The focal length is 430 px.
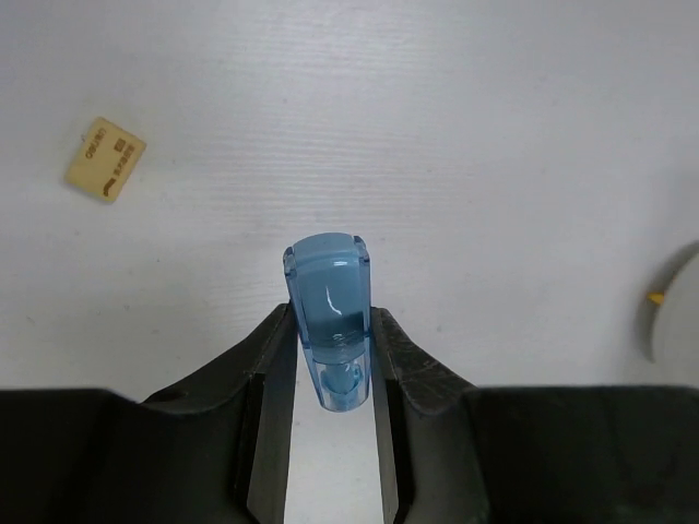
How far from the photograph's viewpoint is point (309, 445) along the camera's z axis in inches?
11.50

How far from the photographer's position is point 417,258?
0.909 feet

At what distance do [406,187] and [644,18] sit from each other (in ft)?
0.659

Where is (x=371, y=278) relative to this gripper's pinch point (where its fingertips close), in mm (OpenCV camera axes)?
(18, -10, 121)

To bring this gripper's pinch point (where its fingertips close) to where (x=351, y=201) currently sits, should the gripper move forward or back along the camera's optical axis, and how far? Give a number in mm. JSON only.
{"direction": "forward", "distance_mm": 100}

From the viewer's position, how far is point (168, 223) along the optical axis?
0.219m

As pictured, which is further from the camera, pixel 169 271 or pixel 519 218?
pixel 519 218

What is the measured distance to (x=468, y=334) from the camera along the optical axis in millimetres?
311

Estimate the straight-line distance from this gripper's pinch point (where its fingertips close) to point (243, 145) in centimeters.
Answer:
11.8

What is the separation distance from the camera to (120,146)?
0.192 m

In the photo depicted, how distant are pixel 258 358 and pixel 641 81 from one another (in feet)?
1.105

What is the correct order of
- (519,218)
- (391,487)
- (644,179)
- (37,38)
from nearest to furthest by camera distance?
1. (391,487)
2. (37,38)
3. (519,218)
4. (644,179)

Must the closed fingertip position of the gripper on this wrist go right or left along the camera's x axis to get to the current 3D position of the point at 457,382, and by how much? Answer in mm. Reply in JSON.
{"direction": "right", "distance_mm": 26}

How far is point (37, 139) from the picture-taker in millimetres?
190

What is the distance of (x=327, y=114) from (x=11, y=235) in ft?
0.537

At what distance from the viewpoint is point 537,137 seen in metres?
0.281

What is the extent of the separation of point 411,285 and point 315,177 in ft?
0.315

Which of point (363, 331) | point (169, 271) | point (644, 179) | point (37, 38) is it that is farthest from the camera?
point (644, 179)

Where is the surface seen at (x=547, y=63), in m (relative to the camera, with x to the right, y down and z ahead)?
(0.123, -0.129, 0.267)

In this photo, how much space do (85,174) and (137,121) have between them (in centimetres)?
3.4

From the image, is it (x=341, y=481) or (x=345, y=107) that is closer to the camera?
(x=345, y=107)

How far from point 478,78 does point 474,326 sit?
16.7 centimetres

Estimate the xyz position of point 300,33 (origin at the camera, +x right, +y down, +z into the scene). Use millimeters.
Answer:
(-26, -118, 214)

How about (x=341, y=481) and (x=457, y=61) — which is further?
(x=341, y=481)

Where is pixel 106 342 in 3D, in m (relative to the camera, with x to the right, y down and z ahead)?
(-0.131, 0.039, 0.226)

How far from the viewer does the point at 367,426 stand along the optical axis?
304 mm

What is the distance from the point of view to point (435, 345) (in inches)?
11.94
